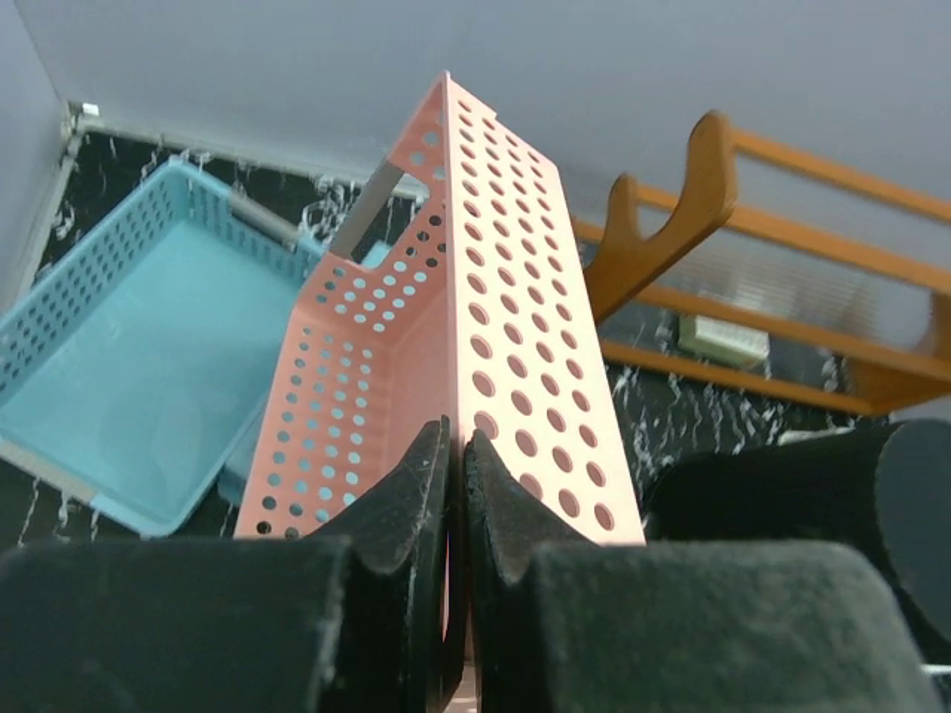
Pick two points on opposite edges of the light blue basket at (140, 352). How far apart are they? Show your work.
True size ~ 30.0 cm
Edge pixels: (62, 487), (227, 188)
Apparent size = sqrt((227 - 62)**2 + (487 - 188)**2) = 342 px
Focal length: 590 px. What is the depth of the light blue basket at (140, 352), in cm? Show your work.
Distance from the camera = focal length * true size / apparent size = 590 * 30.0 / 342 = 51.8 cm
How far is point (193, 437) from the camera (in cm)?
54.9
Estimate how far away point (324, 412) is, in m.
0.32
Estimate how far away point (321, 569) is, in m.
0.03
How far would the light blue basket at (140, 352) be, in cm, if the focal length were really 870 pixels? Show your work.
Distance from the camera = focal length * true size / apparent size = 870 * 30.0 / 342 = 76.3 cm
